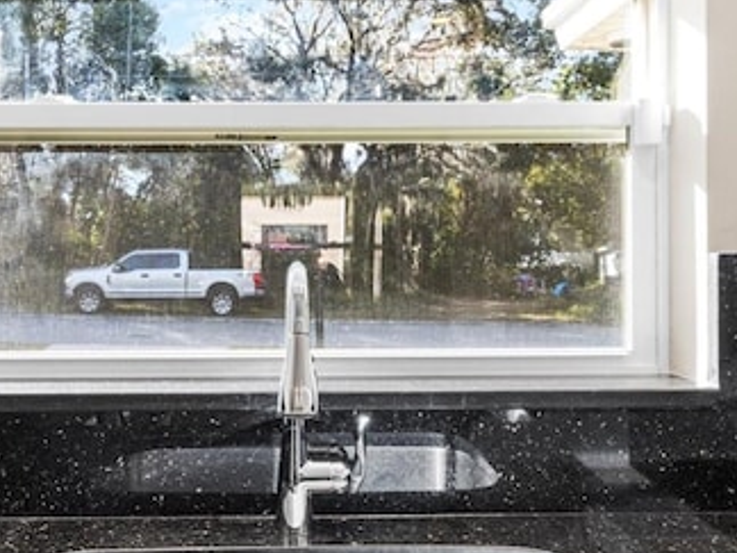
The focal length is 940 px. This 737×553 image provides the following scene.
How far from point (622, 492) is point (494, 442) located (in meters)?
0.20

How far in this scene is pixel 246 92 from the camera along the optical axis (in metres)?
1.56

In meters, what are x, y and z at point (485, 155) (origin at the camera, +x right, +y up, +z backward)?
(0.19, 0.20, -1.57)

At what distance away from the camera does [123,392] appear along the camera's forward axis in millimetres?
1392

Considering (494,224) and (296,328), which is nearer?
(296,328)

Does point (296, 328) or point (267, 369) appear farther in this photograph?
point (267, 369)

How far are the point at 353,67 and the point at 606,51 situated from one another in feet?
1.40

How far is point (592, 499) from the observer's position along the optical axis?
143 cm

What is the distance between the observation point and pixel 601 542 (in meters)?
1.30

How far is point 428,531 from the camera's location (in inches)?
52.8

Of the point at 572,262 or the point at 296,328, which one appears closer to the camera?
the point at 296,328

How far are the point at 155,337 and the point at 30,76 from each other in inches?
19.1

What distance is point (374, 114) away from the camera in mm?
1517

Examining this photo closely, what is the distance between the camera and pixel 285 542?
50.6 inches

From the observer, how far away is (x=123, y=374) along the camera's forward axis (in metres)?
1.52

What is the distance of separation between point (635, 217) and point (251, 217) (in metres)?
0.64

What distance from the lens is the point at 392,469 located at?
55.5 inches

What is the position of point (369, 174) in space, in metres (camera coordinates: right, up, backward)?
(0.00, 0.17, -1.55)

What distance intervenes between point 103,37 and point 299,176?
1.32ft

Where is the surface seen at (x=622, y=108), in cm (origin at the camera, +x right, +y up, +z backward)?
(41, 28, -156)

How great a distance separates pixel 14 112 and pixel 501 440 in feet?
3.06
